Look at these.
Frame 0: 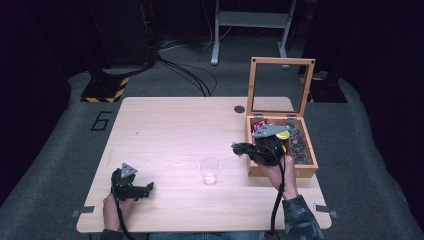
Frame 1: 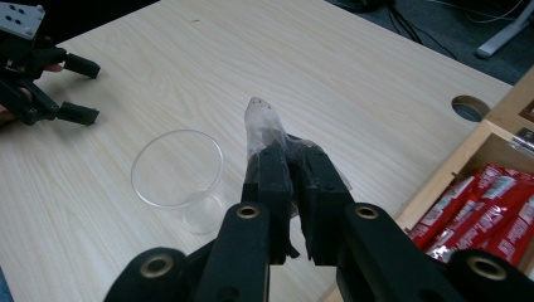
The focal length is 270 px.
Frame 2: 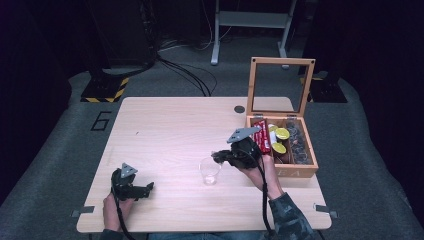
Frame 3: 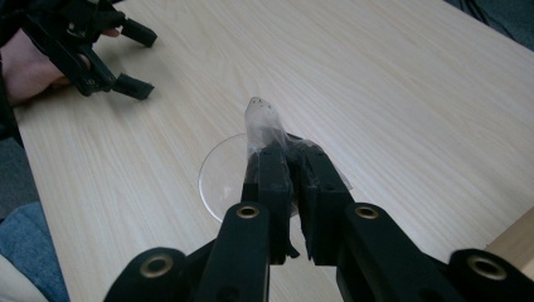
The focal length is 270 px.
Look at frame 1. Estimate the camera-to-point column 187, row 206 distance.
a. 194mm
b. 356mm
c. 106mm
a.
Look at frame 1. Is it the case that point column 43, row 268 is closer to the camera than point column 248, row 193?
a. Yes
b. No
b.
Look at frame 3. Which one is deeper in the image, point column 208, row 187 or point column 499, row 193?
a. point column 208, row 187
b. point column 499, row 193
b.
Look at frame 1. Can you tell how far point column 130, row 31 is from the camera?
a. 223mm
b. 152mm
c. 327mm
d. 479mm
d.
